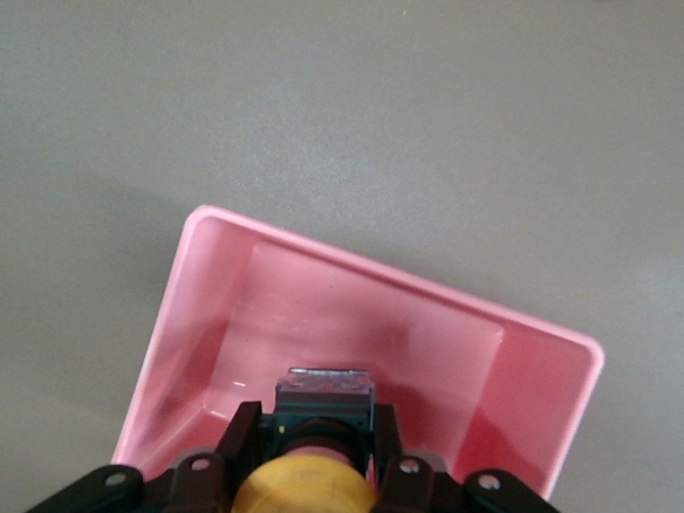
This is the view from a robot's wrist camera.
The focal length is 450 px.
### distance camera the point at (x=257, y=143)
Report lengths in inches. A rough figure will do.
Around 8 in.

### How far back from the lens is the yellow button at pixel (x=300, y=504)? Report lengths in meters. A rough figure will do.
Around 0.11 m.

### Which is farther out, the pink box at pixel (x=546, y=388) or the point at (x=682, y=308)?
The point at (x=682, y=308).

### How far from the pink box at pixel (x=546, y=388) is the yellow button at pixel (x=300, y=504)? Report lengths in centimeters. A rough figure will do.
Around 11 cm.

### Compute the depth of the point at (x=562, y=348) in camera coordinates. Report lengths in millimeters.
Around 165 mm.

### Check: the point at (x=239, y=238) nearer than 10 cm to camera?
No.

